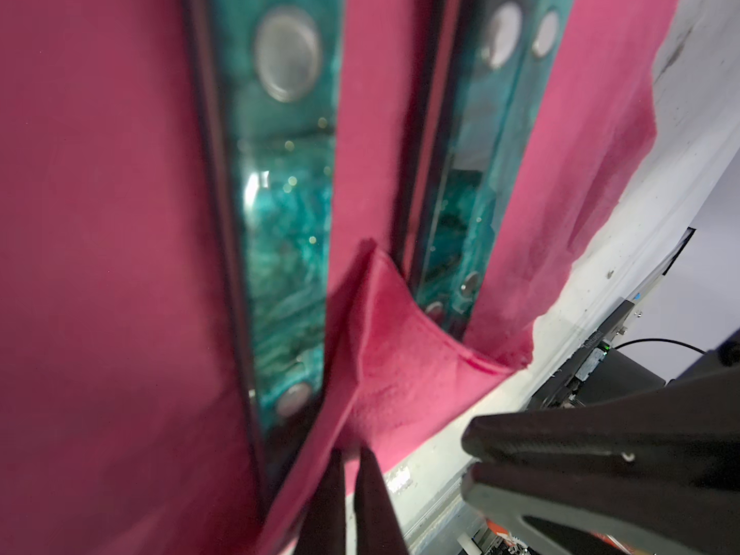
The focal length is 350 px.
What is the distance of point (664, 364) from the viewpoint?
61.1 cm

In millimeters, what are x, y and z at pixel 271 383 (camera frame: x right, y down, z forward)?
(-15, 15, 53)

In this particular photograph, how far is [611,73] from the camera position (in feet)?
0.262

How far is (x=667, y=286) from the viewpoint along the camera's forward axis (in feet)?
1.900

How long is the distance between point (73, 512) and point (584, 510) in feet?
0.332

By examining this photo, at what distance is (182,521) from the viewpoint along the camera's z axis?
0.066m

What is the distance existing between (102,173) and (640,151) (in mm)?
145

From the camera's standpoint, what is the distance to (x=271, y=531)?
0.240 feet

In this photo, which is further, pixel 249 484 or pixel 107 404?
pixel 249 484

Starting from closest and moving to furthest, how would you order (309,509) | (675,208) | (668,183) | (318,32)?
(318,32) → (309,509) → (668,183) → (675,208)

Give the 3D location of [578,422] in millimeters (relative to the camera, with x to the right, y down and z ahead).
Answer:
(56, 37, 99)

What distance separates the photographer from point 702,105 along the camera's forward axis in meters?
0.187

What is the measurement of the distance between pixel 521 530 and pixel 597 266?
163mm

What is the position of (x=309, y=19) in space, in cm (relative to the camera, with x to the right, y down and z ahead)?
(-0.6, -2.2, 3.2)

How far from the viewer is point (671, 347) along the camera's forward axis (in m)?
0.598

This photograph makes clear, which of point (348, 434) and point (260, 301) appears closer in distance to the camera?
point (260, 301)

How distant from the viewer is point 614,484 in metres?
0.086

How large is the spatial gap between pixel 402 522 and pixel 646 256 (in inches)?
12.49

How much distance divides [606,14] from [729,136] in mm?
371

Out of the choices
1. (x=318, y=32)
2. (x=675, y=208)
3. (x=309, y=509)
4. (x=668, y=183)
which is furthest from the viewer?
(x=675, y=208)

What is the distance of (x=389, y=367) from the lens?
0.076m

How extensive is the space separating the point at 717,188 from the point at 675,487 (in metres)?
0.584

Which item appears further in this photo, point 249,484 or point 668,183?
point 668,183
